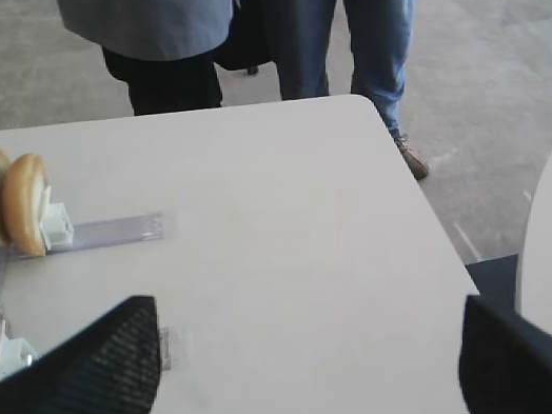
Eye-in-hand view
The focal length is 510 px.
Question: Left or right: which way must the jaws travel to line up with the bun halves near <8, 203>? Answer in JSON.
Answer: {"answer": "left"}

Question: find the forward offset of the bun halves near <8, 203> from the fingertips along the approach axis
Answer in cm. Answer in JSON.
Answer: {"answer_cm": 32.3}

